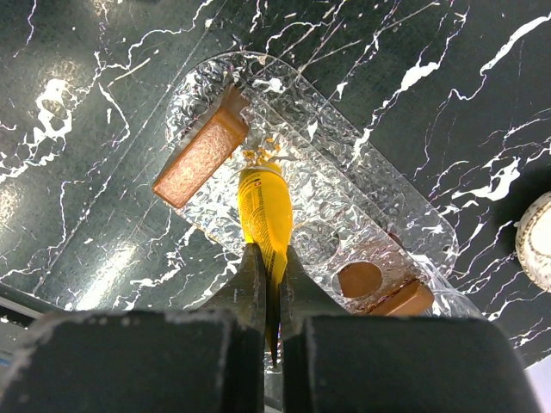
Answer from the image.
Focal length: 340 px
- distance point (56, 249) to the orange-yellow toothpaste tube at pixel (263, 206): 23.4 centimeters
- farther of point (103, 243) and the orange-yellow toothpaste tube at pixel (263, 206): Point (103, 243)
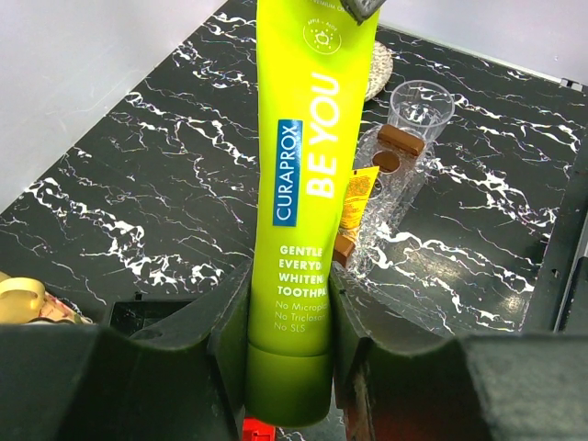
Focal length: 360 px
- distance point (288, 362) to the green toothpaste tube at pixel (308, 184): 5.2 centimeters
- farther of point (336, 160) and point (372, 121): Point (372, 121)
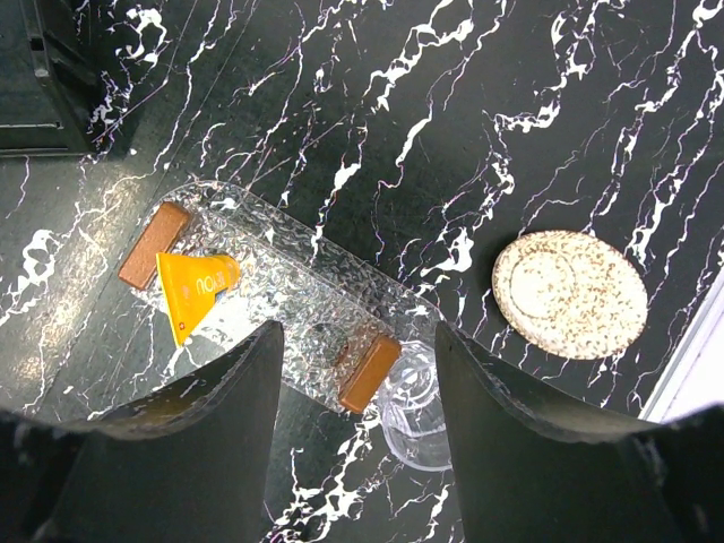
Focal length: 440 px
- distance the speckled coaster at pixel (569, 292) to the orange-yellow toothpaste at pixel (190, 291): 34.2 centimeters
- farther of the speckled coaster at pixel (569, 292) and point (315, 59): The speckled coaster at pixel (569, 292)
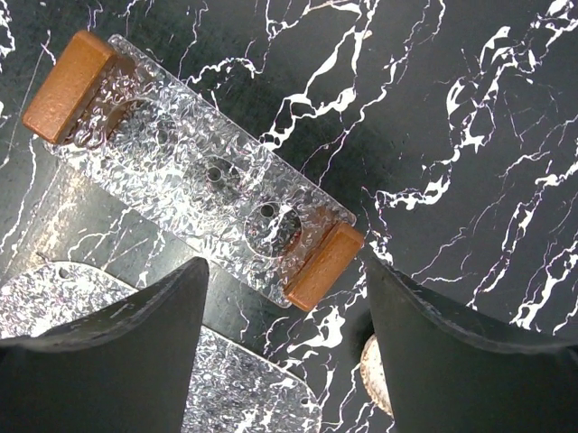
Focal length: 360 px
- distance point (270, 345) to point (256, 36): 24.8 centimeters
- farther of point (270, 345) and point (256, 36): Point (270, 345)
